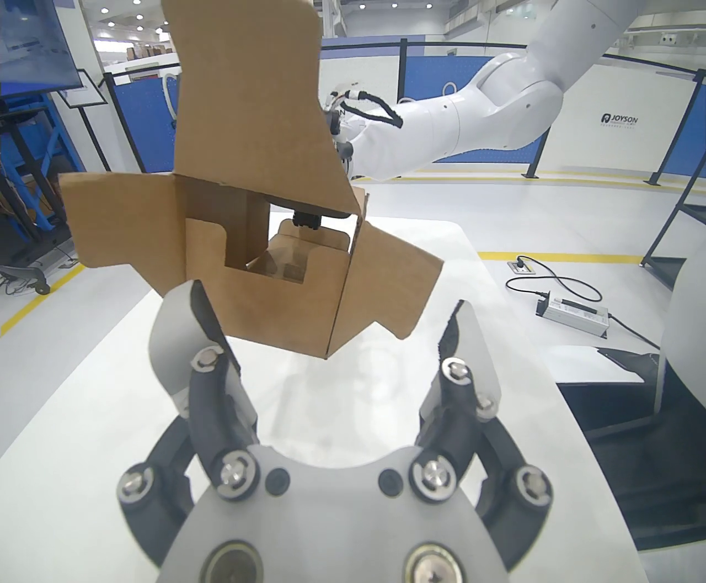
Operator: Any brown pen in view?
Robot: No
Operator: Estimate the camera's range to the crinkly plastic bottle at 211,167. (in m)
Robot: Not in view
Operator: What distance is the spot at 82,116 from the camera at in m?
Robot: 2.051 meters
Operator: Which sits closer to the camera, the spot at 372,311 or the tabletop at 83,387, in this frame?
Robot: The spot at 372,311
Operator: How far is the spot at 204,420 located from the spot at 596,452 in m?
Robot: 0.778 meters
